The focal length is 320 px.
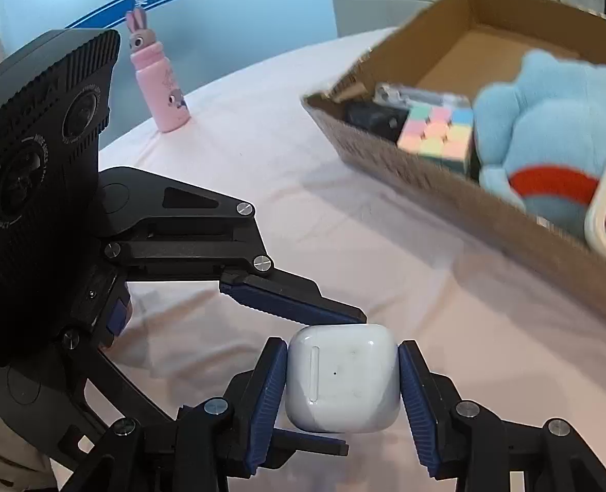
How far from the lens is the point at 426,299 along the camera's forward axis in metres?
0.205

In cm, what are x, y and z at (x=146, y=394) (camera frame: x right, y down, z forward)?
(-12.3, 11.0, 20.3)

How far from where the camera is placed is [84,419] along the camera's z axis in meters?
0.080

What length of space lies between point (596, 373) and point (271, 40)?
5.211 feet

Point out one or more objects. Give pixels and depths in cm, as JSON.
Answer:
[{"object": "cardboard box", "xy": [517, 226], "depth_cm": 16.7}, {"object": "pink tablecloth", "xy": [363, 236], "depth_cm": 25.6}, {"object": "pastel cube", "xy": [437, 131], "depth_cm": 22.3}, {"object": "pink rabbit bottle", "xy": [159, 77], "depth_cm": 45.6}, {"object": "blue plush toy", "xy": [564, 139], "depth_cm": 14.2}]

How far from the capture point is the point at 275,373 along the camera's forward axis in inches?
3.88

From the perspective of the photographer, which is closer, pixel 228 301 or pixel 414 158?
pixel 414 158

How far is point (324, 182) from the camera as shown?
0.314 m

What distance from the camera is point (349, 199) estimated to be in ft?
0.949

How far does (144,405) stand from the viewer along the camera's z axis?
84mm

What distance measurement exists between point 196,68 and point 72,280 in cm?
141.4

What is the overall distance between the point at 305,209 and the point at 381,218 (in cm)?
7.1

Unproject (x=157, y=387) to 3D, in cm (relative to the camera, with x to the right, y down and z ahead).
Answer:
(-11.3, 10.4, 20.5)

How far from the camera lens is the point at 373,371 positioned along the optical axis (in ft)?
0.334

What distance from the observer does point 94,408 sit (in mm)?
199

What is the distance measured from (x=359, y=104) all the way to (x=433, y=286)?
181mm

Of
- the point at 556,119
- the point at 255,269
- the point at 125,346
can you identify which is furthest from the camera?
the point at 125,346

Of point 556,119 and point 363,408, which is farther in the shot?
point 556,119
